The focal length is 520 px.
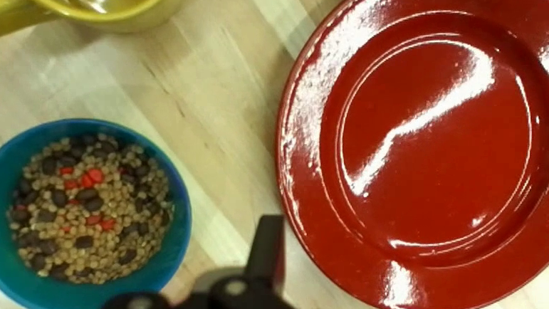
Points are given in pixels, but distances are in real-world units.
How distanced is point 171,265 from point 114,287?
5.3cm

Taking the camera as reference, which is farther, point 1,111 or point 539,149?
point 539,149

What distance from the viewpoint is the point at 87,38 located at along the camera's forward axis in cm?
35.3

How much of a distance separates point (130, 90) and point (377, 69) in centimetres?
16.8

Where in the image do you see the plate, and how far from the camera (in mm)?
[446, 159], 385 mm

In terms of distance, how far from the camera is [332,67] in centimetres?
35.0

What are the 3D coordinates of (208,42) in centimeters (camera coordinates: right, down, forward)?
(-4.3, -7.5, 36.1)

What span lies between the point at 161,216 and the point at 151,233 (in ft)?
0.042

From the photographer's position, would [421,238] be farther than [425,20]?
Yes

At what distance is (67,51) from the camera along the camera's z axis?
0.352 metres

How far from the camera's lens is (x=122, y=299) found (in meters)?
0.108

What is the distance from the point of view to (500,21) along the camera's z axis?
0.357m

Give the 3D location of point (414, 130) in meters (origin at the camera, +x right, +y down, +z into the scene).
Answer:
(0.103, -0.018, 0.379)

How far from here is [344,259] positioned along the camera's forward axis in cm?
36.9

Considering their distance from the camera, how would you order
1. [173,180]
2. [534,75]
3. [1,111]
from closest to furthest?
[173,180] < [1,111] < [534,75]

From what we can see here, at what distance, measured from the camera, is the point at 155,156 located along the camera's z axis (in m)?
0.327

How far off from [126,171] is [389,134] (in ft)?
0.598

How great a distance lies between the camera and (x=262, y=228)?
0.147m
